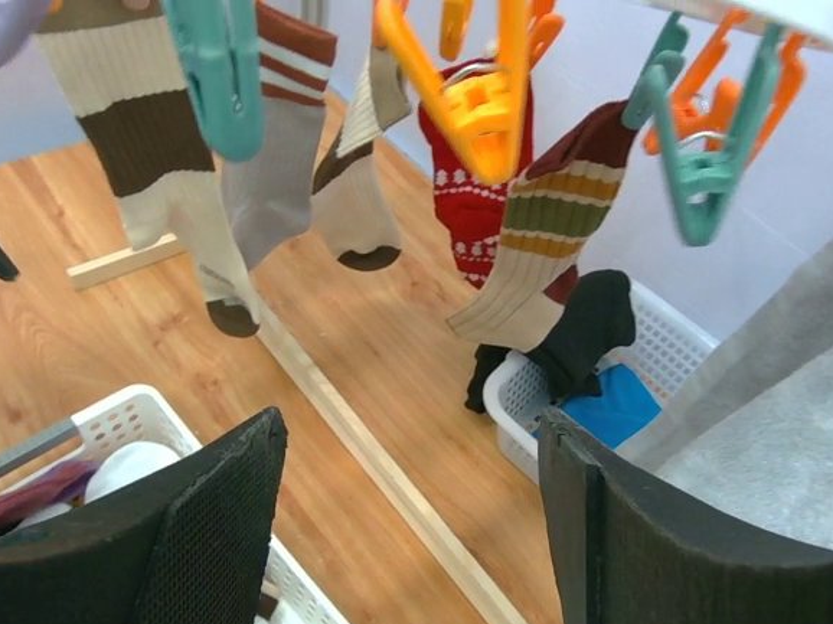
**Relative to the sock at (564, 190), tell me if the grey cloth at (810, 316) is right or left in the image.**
right

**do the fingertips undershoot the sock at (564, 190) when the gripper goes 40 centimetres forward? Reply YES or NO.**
NO

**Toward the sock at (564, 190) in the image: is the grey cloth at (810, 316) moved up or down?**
up

